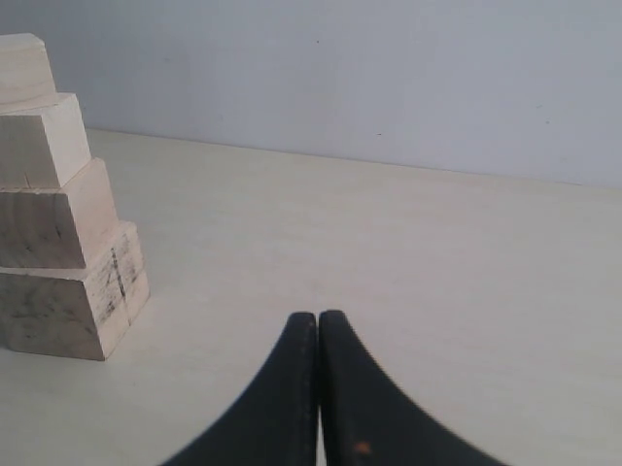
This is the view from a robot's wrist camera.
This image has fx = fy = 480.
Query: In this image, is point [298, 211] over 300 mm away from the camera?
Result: yes
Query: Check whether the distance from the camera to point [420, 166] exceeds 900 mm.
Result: no
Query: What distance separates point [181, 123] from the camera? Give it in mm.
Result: around 757 mm
